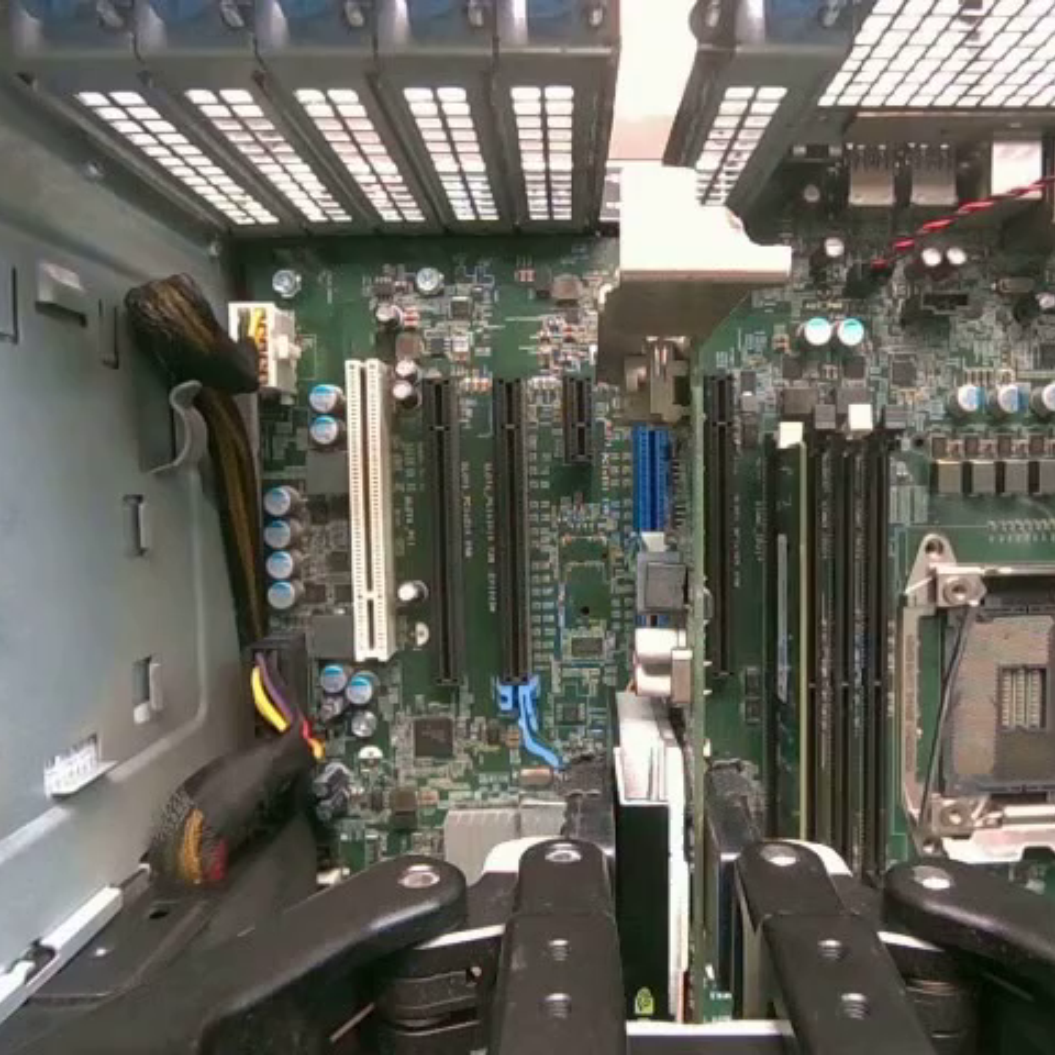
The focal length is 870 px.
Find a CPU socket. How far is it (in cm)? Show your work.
Pixel: (1018, 653)
Endpoints: (1018, 565), (1018, 858)
Apparent span = 858 - 565 = 293 px
Actual span ≈ 8.9 cm
Distance from the camera = focal length × actual span / apparent span = 870 × 8.9 / 293 = 26.4 cm
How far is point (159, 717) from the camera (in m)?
0.208
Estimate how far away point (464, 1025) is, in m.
0.095
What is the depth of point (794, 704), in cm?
26.0
